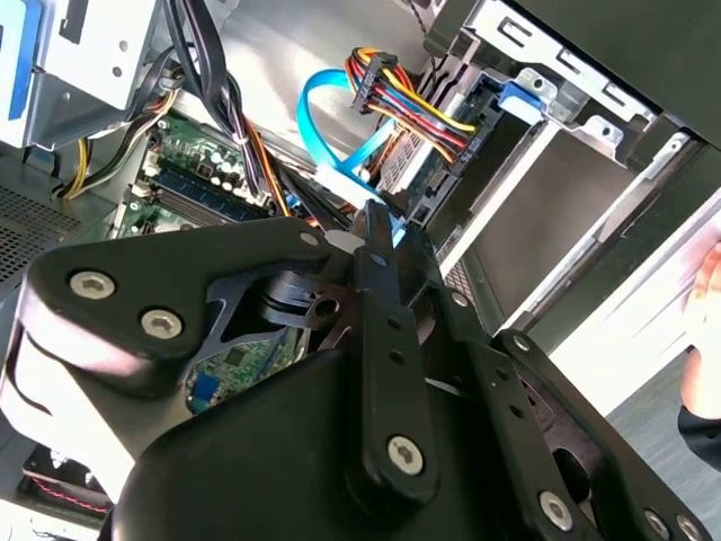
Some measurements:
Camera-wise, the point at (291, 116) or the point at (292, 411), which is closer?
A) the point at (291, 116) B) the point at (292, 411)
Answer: B
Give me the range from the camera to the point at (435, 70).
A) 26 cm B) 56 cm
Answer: A
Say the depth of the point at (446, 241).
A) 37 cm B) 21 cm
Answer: B
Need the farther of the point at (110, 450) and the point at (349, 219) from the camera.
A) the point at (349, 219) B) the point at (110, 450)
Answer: A
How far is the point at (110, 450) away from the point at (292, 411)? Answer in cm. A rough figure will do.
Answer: 3 cm.
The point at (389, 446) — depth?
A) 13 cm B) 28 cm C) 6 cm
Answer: C
